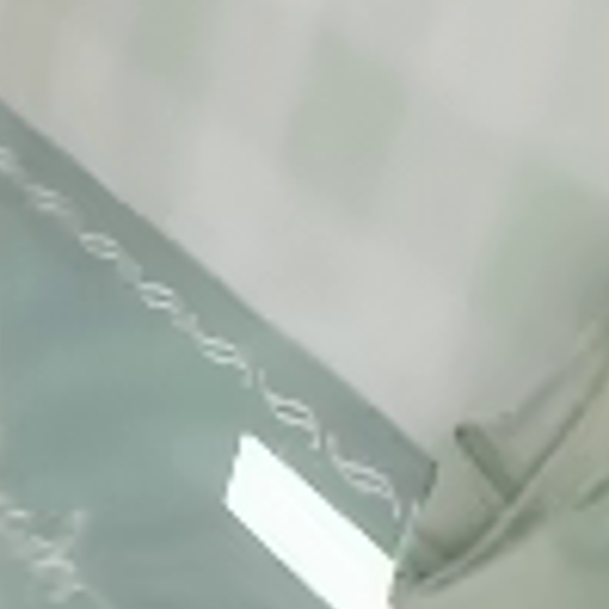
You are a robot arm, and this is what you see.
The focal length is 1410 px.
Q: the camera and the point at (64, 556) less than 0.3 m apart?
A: Nope.
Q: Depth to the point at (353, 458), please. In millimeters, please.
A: 390 mm.
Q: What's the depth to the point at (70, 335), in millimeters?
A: 501 mm.
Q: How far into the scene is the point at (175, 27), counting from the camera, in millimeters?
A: 442 mm.
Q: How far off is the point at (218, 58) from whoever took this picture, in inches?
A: 16.8 in.
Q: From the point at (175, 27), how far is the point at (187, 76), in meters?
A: 0.016 m.
